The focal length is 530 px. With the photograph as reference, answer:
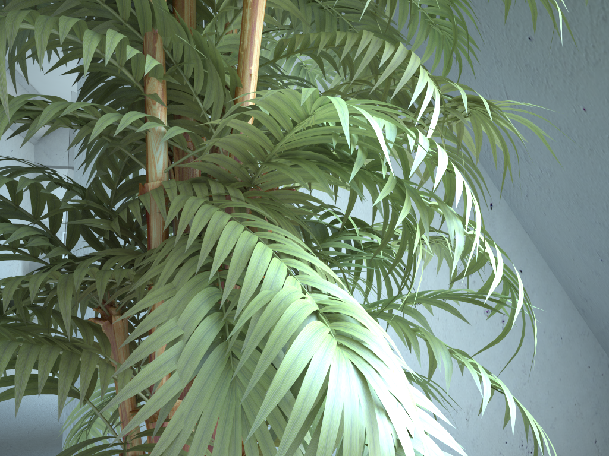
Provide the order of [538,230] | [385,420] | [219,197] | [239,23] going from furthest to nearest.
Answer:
1. [538,230]
2. [239,23]
3. [219,197]
4. [385,420]

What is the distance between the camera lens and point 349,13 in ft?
2.46

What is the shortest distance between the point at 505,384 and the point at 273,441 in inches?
67.7

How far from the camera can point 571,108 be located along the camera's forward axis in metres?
1.36

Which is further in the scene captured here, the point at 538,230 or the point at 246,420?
the point at 538,230

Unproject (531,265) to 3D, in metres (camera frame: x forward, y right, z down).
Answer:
(1.89, 0.81, 0.14)

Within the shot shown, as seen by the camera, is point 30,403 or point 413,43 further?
point 413,43

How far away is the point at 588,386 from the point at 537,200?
0.74 metres

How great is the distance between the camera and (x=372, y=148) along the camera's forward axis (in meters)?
0.50

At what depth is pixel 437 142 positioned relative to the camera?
184 centimetres

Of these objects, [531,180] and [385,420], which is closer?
[385,420]

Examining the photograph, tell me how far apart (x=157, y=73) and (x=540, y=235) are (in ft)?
5.27

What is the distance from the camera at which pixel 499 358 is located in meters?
1.85

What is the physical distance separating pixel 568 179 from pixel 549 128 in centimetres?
17

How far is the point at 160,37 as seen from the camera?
0.57 metres

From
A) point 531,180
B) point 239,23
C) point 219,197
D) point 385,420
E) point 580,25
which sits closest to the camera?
point 385,420

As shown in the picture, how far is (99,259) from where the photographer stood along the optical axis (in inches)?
22.7

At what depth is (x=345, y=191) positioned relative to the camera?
5.78ft

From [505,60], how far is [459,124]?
870 mm

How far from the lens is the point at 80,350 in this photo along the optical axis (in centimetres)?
52

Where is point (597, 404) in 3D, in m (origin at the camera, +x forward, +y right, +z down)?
(1.91, 1.06, 0.64)

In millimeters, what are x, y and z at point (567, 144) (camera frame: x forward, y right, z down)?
(1447, 722, -229)

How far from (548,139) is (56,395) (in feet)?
5.31
